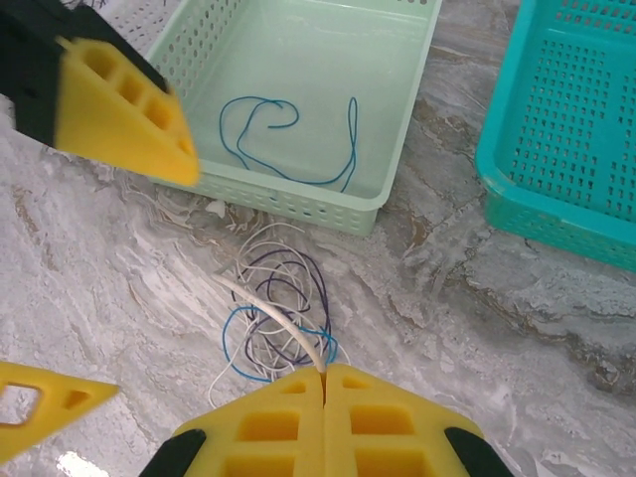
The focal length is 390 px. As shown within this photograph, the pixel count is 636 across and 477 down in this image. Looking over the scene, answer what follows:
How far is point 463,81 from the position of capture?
0.438 metres

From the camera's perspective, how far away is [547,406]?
0.300m

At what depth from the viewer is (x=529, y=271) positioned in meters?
0.344

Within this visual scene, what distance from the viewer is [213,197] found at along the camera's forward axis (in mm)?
384

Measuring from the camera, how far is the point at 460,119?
0.417 m

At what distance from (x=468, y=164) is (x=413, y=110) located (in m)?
0.087

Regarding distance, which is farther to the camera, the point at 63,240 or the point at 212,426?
the point at 63,240

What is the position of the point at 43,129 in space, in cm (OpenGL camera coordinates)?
(-11.3, 4.5, -15.6)

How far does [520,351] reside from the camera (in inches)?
12.50

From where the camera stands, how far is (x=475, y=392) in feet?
1.008

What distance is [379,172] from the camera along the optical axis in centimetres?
38.9

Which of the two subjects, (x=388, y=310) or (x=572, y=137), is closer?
(x=388, y=310)

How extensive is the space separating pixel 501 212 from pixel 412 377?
0.153 metres

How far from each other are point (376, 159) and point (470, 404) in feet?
0.786

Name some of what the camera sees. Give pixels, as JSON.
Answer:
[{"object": "blue cable", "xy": [295, 120]}, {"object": "white cable", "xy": [273, 316]}]

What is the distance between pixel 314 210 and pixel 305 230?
4.0 centimetres

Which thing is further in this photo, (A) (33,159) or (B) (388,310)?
(A) (33,159)

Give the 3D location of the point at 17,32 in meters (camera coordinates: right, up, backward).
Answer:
(-0.094, 0.064, -0.120)
